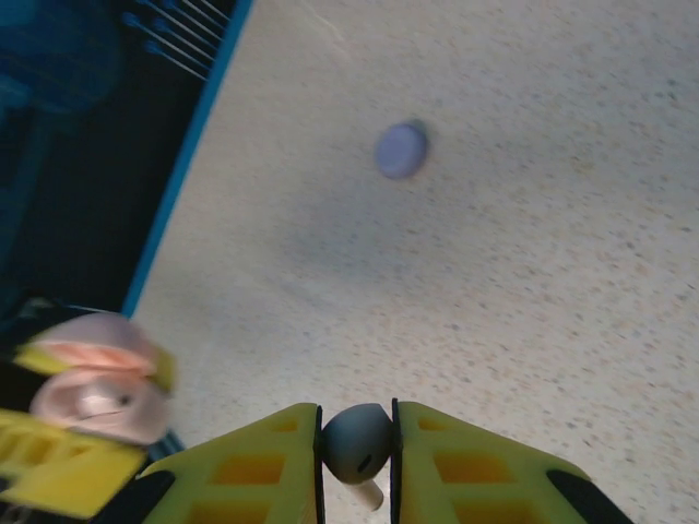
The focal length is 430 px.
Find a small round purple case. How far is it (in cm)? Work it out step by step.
Pixel: (401, 150)
Edge pixels: (373, 158), (429, 143)
Span in pixels = sqrt((429 - 373)**2 + (158 - 143)**2) = 58 px
Physical span ~ 5.1 cm
Distance = focal length * physical span / span in pixels = 430 * 5.1 / 58 = 37.8 cm
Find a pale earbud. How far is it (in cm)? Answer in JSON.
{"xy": [355, 445], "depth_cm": 8.0}
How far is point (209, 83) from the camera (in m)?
0.718
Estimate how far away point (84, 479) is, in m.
0.148
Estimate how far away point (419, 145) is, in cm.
36.3
